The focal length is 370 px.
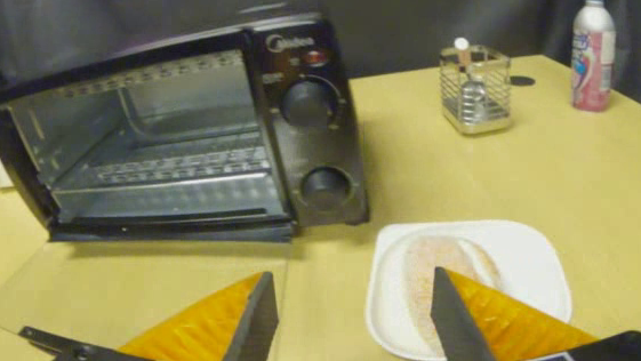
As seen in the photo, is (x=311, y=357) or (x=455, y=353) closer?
(x=455, y=353)

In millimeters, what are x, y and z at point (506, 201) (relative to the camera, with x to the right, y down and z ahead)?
(174, 28, 324)

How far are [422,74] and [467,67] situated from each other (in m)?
0.306

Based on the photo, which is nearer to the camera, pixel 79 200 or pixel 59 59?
pixel 79 200

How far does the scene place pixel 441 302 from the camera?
0.133 metres

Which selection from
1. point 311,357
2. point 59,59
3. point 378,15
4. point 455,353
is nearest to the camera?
point 455,353

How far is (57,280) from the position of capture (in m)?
0.311

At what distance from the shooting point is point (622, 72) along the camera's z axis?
2.134 ft

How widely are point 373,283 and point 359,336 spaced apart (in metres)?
0.046

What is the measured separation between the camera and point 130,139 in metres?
0.474

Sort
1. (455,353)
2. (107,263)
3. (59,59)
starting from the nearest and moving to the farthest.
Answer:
(455,353)
(107,263)
(59,59)

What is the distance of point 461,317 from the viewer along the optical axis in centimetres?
10.6

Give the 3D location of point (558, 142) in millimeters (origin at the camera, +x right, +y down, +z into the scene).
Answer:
(284, -44, 383)

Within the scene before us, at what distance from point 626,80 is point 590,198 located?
65.4 centimetres

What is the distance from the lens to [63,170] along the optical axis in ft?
1.119

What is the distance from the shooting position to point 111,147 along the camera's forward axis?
1.436ft

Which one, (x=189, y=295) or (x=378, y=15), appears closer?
(x=189, y=295)

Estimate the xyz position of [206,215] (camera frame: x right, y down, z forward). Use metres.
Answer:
(-0.101, 0.037, 0.321)

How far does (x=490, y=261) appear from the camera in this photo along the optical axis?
0.259m

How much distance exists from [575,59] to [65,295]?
2.282 feet

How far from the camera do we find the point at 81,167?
0.372 m

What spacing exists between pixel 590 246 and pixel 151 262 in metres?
0.392

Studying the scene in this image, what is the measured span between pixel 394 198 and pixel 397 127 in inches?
6.74
